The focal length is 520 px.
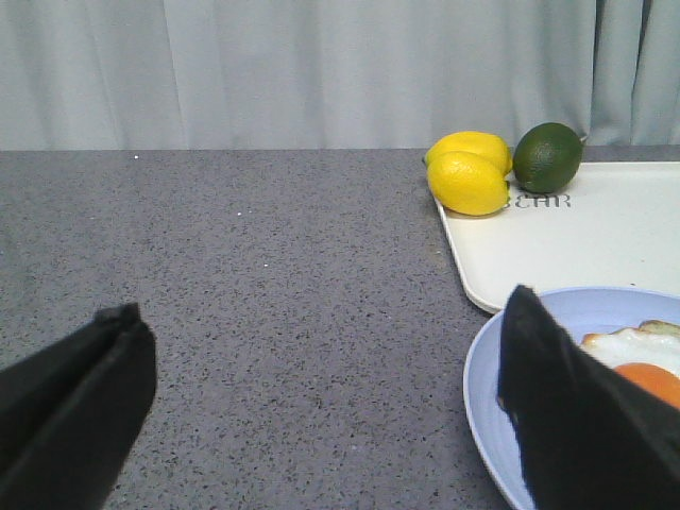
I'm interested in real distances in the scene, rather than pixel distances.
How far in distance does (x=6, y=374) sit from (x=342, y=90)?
2.057ft

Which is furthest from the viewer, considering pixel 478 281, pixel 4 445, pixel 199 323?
pixel 478 281

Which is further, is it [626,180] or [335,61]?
[335,61]

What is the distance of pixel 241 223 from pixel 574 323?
1.032ft

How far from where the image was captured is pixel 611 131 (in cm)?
68.5

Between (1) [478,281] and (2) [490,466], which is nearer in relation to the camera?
(2) [490,466]

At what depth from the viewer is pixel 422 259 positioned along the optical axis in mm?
460

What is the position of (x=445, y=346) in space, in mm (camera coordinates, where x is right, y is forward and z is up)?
(73, 364, -81)

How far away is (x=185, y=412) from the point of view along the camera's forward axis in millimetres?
319

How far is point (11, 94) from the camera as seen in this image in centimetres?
66.9

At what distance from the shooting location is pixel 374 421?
311mm

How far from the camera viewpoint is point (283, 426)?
0.308 meters

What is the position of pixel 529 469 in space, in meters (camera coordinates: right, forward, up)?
(0.033, 0.093, -0.042)

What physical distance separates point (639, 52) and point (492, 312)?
44.4 cm

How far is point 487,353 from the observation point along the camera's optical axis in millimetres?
325

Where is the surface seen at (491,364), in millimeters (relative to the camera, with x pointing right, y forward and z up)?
(93, 324, -83)

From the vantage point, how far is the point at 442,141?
0.560 m

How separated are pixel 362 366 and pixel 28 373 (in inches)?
11.49

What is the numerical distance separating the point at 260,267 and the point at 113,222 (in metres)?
0.182

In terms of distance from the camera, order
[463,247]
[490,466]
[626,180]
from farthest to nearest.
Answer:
[626,180]
[463,247]
[490,466]

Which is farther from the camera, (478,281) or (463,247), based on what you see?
(463,247)

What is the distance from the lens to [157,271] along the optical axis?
452 mm

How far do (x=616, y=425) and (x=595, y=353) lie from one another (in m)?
0.270
